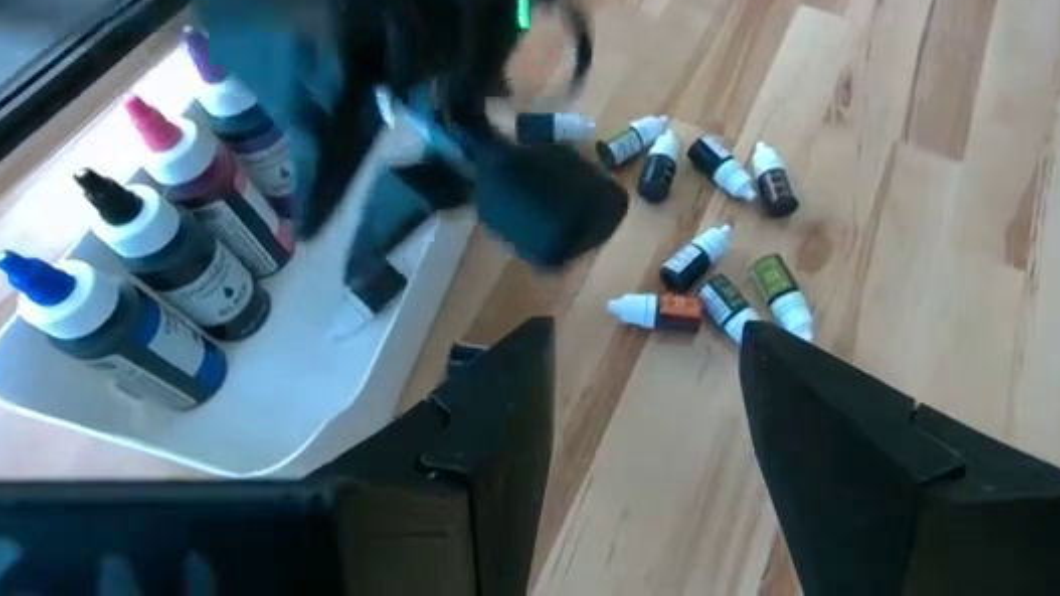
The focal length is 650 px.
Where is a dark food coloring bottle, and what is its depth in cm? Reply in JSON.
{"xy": [173, 254], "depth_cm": 27.2}
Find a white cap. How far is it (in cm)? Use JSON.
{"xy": [137, 240], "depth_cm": 26.1}
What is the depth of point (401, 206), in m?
0.25
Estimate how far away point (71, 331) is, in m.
0.24
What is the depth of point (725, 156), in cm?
38.7
